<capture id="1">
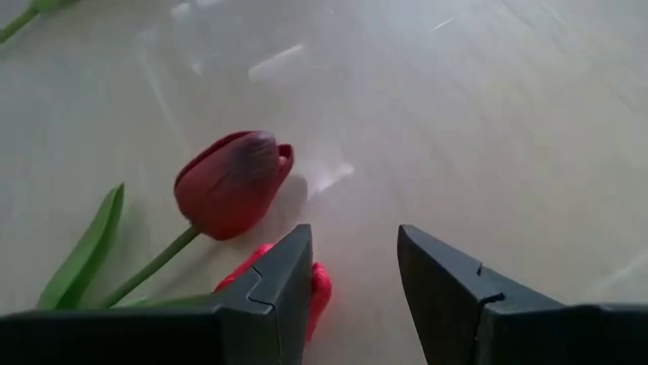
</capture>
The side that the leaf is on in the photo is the left.
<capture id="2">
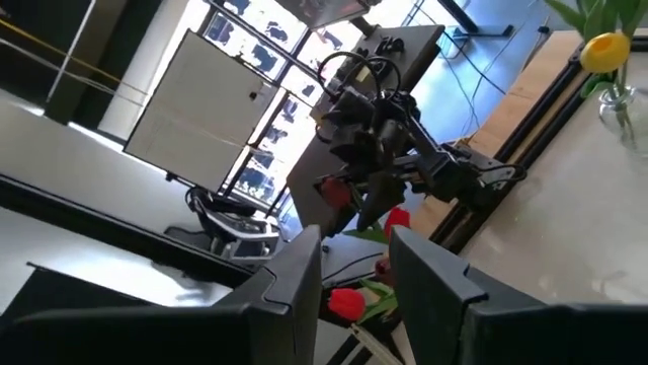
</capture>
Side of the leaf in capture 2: right.
